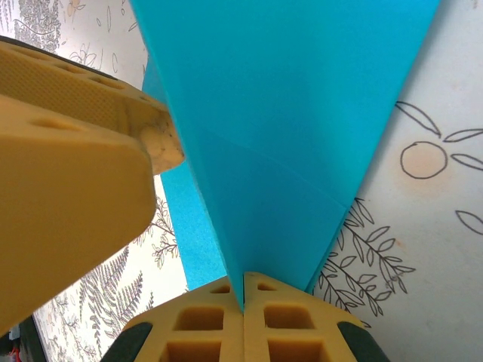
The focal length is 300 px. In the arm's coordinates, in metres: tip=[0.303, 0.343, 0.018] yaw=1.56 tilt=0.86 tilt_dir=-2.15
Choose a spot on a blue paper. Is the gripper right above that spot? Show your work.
Blue paper: at (282, 88)
Going straight down, the gripper lands at: (253, 285)
Error right in the picture ≈ 0.019 m
Error up in the picture ≈ 0.057 m
Picture right, in the arm's axes = (cos(yaw), sin(yaw)) = (cos(1.56), sin(1.56)) = (0.011, 1.000)
Picture up, in the arm's axes = (-sin(yaw), cos(yaw)) = (-1.000, 0.011)
Move = error right · picture right + error up · picture up = 0.019 · (0.011, 1.000) + 0.057 · (-1.000, 0.011) = (-0.057, 0.020) m
Goal = tip + move = (0.303, 0.343) + (-0.057, 0.020) = (0.246, 0.363) m
Distance to move = √((-0.057)² + 0.020²) = 0.060 m
Lined up (within 0.02 m)? 0.060 ≥ 0.02, so no
